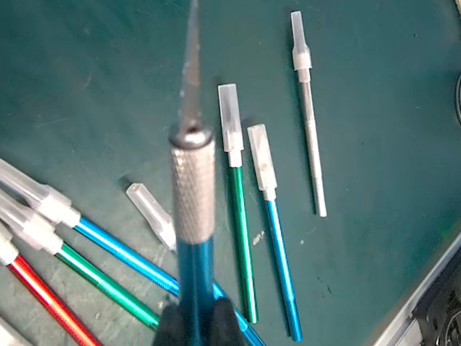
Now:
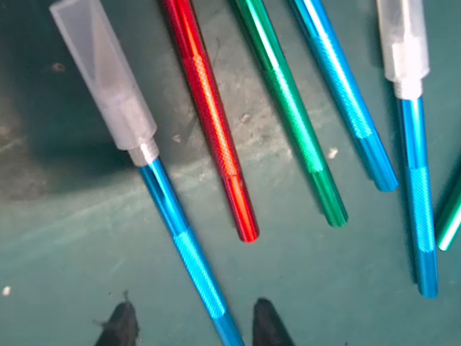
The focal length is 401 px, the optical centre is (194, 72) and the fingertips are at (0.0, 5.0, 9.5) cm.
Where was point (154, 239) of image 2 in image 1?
out of view
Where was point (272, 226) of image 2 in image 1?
out of view
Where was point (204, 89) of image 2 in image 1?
[65, 316]
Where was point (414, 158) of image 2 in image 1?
[204, 281]
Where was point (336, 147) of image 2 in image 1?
[160, 300]
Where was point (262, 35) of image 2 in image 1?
[86, 271]
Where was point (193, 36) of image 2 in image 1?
[47, 292]
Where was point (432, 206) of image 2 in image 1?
[236, 300]
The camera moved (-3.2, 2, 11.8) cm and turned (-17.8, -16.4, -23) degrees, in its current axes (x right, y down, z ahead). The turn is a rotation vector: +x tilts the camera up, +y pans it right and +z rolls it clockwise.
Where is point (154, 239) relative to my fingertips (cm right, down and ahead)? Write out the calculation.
Same point in image 1: out of view, so can't triangulate
Estimated depth ≈ 13.6 cm
Right of the camera ≈ -1.3 cm
Down from the camera ≈ 5.3 cm
Offset = (right, down, depth) − fingertips = (-1.3, 5.3, 13.6) − (0.0, 5.0, 9.5) = (-1.3, 0.3, 4.1) cm
Is that point where the fingertips would close? no
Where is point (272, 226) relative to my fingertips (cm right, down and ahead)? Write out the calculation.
Same point in image 1: out of view, so can't triangulate
Estimated depth ≈ 14.5 cm
Right of the camera ≈ 2.8 cm
Down from the camera ≈ 5.2 cm
Offset = (right, down, depth) − fingertips = (2.8, 5.2, 14.5) − (0.0, 5.0, 9.5) = (2.8, 0.2, 5.0) cm
Is that point where the fingertips would close? no
